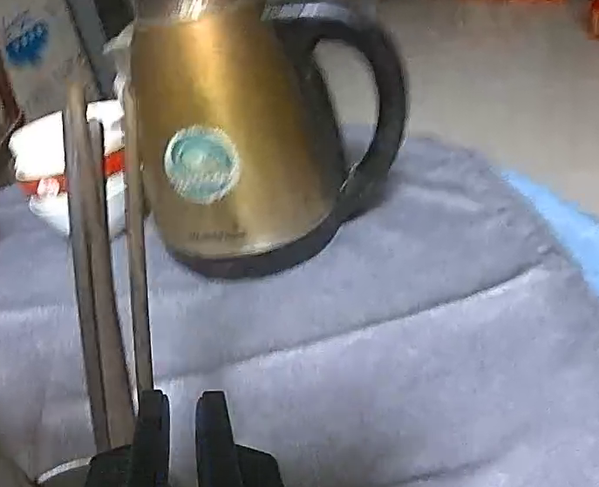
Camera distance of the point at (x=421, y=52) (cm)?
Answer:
about 260.1 centimetres
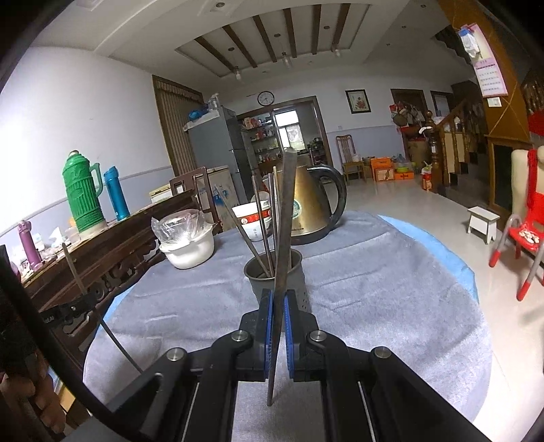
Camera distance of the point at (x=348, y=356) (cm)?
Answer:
about 6.6 centimetres
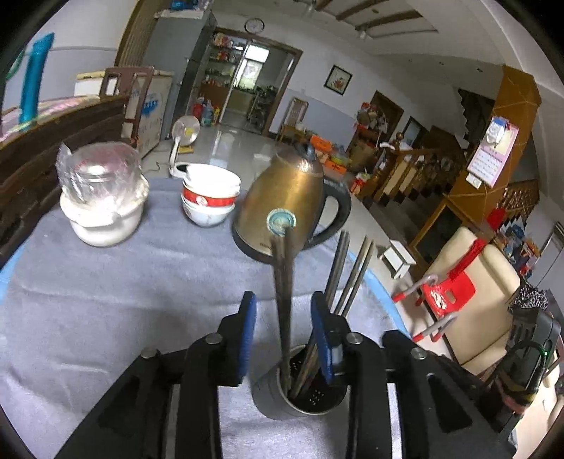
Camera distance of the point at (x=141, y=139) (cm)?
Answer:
about 147.9 centimetres
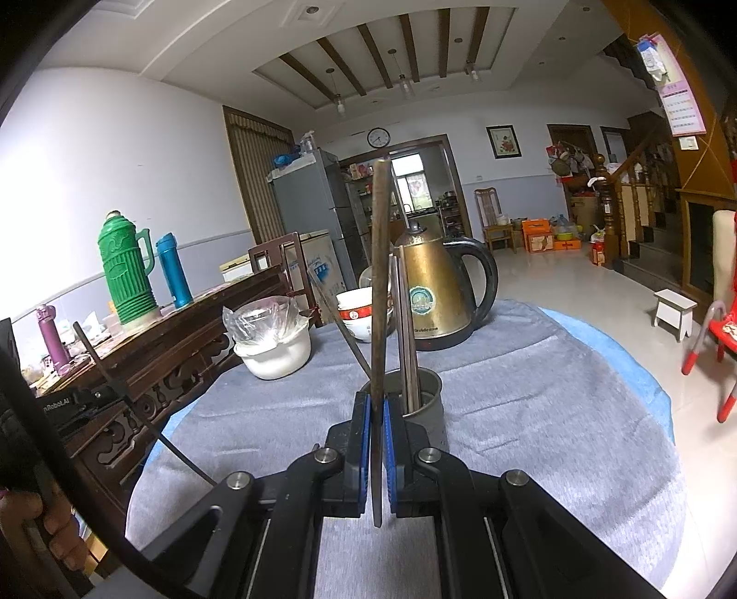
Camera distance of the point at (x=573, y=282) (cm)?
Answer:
about 214.3 centimetres
